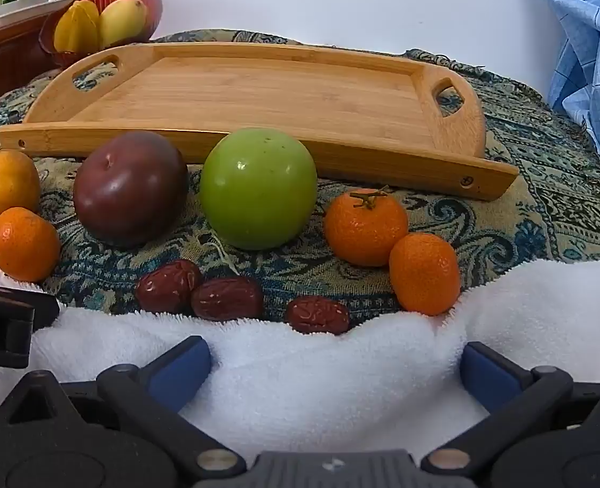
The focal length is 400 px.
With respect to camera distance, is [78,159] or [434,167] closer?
[434,167]

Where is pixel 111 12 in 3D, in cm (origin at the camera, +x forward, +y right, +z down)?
(47.6, -29.1, -34.5)

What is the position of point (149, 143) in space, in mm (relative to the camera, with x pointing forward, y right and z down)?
(190, -77, -51)

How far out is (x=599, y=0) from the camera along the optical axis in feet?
1.43

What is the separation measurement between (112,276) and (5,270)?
0.203 ft

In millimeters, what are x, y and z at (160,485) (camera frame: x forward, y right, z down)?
(48, -21, 35)

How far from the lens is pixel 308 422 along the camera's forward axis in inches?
4.32

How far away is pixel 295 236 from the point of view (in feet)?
0.67

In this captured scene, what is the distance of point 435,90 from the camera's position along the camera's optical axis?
1.130 ft

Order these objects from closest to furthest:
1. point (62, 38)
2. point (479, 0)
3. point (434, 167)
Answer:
point (434, 167), point (62, 38), point (479, 0)

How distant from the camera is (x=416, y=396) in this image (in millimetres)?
125

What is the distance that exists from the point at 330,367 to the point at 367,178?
0.451ft

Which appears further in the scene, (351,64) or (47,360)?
(351,64)

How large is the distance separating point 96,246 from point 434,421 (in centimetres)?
18.3

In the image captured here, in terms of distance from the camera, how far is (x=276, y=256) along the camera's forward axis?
7.72 inches

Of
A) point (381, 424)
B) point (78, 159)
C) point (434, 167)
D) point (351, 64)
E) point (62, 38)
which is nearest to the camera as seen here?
point (381, 424)

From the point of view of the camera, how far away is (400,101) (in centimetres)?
33.5

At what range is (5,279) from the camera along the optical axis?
0.536 feet

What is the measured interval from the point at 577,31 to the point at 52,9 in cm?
98.6

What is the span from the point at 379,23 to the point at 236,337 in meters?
0.71

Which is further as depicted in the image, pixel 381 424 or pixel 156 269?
pixel 156 269

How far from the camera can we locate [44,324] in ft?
0.45

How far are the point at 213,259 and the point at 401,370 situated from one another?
0.351 feet
